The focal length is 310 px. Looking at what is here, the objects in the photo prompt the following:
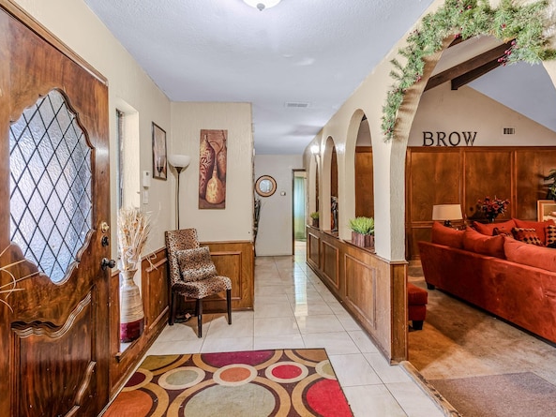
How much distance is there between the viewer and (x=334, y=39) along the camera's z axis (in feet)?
7.79

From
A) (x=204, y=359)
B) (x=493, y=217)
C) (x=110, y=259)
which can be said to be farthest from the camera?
(x=493, y=217)

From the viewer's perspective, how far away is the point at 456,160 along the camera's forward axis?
6.27 meters

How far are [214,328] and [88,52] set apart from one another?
8.68 ft

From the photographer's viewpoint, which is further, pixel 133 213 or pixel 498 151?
pixel 498 151

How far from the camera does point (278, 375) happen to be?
2.37 metres

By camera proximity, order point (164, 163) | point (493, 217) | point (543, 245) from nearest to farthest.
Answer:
1. point (164, 163)
2. point (543, 245)
3. point (493, 217)

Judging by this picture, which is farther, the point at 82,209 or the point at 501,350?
the point at 501,350

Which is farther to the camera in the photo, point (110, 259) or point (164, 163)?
point (164, 163)

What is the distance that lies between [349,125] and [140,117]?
2245 mm

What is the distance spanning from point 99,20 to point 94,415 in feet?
8.26

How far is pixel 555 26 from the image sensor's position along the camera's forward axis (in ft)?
3.82

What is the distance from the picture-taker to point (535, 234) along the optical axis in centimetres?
481

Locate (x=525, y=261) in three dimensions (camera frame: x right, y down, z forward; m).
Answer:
(2.41, 0.52, 3.04)

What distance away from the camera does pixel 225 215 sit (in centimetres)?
383

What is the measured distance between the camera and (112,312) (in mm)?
2189

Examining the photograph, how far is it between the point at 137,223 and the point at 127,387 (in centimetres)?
118

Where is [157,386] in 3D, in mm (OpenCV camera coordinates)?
(-870, 1281, 2249)

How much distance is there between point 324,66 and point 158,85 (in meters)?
1.72

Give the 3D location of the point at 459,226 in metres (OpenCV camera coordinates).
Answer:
(3.57, 0.35, 6.13)

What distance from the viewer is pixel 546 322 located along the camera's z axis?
2.79 metres

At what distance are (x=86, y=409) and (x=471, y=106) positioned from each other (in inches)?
290

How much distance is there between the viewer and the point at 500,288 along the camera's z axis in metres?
3.30
